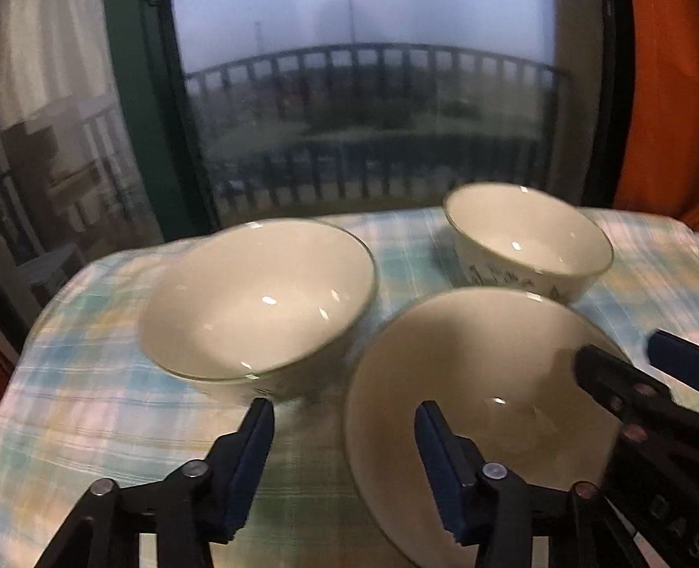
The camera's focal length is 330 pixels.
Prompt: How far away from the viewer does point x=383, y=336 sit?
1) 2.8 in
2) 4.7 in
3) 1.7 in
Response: 2)

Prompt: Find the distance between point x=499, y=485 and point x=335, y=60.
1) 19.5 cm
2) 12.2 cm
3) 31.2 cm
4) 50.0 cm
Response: 4)

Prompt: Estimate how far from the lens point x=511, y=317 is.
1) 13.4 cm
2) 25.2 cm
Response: 1)

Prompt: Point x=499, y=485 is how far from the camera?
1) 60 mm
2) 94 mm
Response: 1)

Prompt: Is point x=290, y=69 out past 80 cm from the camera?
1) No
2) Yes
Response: 1)

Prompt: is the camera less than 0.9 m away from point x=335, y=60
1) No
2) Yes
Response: 2)

